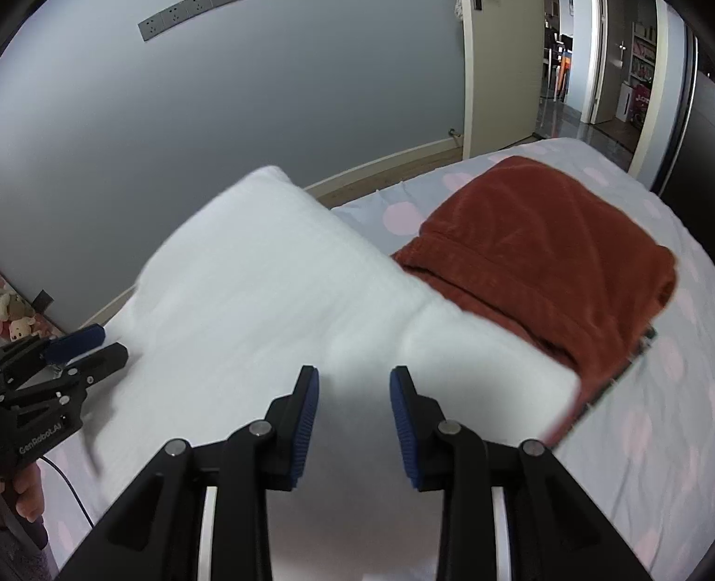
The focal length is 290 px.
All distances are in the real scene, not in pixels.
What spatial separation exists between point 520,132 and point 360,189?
103.8cm

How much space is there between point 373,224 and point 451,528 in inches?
16.75

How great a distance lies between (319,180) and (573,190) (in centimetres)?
113.6

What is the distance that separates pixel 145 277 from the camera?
0.550 ft

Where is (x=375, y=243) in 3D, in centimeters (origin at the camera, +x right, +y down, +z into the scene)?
(2.6, -6.8, 41.4)

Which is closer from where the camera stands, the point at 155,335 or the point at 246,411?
the point at 246,411

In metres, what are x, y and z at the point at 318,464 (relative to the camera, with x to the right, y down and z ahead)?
(-0.016, 0.070, 0.101)

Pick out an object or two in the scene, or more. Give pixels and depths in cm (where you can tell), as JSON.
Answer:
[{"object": "rust garment", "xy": [544, 244], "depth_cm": 17.3}, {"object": "bed", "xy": [661, 426]}]

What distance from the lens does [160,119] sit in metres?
0.667

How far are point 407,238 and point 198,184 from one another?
0.917 meters

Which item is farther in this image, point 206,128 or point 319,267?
point 206,128

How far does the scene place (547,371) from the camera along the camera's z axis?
0.107 m

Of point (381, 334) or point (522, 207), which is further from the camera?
point (522, 207)

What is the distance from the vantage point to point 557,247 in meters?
0.168

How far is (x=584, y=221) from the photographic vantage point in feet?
0.559

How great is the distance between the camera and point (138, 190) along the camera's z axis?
0.799 metres

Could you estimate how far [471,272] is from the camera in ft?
0.591

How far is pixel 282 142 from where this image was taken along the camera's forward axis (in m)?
0.978
